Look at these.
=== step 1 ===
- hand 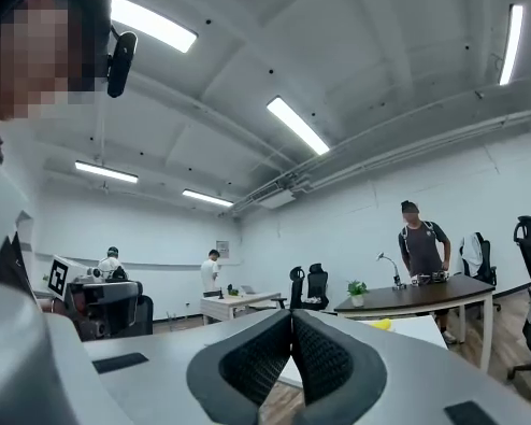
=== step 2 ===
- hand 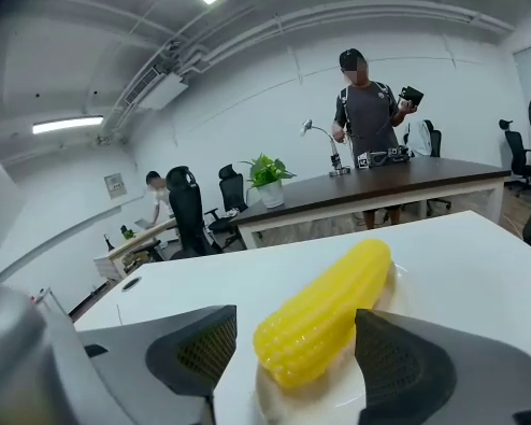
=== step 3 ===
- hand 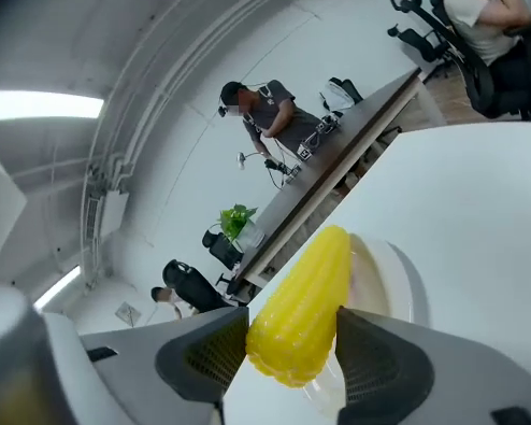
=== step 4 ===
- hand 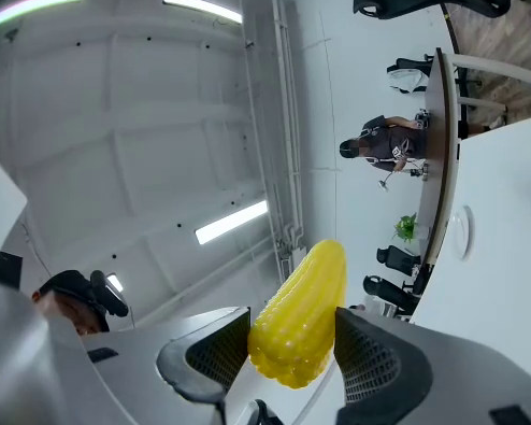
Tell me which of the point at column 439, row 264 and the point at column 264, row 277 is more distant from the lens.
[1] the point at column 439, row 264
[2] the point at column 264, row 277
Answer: [2] the point at column 264, row 277
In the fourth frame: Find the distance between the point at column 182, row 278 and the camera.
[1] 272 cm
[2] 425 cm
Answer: [1] 272 cm
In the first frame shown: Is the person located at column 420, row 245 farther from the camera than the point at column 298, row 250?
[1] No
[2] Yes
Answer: [1] No
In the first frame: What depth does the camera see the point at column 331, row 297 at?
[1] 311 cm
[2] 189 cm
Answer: [1] 311 cm
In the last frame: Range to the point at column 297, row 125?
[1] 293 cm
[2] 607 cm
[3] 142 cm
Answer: [1] 293 cm
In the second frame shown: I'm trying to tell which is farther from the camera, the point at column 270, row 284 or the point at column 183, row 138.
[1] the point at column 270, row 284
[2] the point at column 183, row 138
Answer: [2] the point at column 183, row 138
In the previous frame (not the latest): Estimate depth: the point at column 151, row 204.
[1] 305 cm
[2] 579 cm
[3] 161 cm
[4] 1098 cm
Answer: [1] 305 cm
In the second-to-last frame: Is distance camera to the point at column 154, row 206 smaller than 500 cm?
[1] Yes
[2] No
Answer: [1] Yes
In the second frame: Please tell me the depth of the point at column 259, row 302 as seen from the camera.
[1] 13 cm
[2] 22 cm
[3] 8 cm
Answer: [2] 22 cm
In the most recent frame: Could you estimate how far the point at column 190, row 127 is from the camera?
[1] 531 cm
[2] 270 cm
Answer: [2] 270 cm
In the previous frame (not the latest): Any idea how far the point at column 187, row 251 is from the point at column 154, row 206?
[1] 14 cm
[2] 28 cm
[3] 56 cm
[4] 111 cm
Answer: [4] 111 cm
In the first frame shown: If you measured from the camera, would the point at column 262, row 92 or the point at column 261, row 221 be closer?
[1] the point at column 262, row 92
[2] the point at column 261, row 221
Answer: [1] the point at column 262, row 92
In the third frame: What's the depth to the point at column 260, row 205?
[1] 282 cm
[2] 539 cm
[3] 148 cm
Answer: [1] 282 cm
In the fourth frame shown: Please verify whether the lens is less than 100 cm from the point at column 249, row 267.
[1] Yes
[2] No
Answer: [2] No
